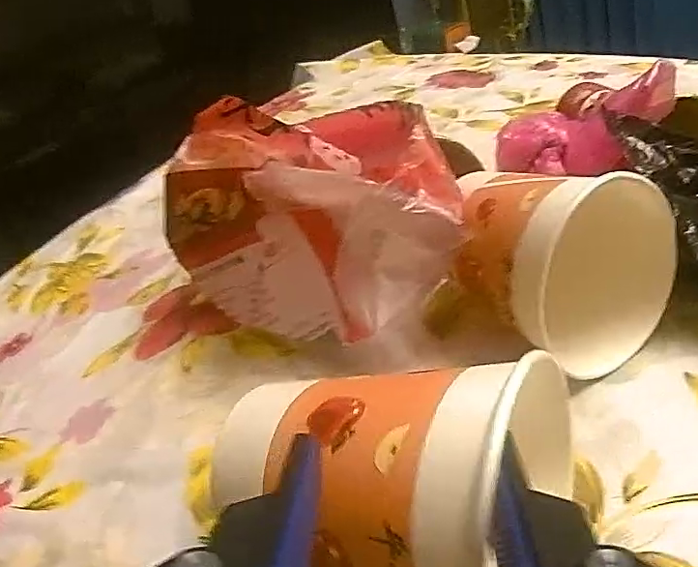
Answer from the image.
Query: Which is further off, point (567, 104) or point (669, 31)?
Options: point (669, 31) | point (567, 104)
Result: point (669, 31)
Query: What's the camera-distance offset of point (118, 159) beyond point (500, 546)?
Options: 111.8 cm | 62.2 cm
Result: 111.8 cm
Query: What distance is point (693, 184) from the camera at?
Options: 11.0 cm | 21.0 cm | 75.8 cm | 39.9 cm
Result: 21.0 cm
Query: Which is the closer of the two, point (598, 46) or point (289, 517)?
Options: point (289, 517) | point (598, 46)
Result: point (289, 517)
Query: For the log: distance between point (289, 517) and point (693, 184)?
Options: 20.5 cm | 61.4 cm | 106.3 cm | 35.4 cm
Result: 20.5 cm
